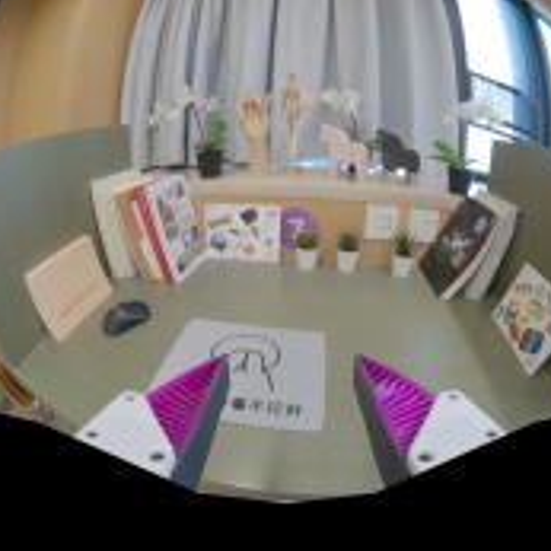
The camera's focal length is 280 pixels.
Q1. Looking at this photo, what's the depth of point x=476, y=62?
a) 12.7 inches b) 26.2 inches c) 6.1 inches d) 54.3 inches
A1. b)

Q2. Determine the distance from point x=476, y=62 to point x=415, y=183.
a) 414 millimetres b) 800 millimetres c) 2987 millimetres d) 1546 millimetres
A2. b)

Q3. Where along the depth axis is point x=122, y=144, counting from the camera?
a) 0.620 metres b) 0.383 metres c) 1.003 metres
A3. a)

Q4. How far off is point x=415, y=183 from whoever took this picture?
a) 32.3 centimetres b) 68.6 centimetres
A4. b)

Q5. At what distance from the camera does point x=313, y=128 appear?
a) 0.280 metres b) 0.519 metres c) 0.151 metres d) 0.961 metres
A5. d)

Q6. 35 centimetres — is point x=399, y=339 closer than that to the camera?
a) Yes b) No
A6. b)

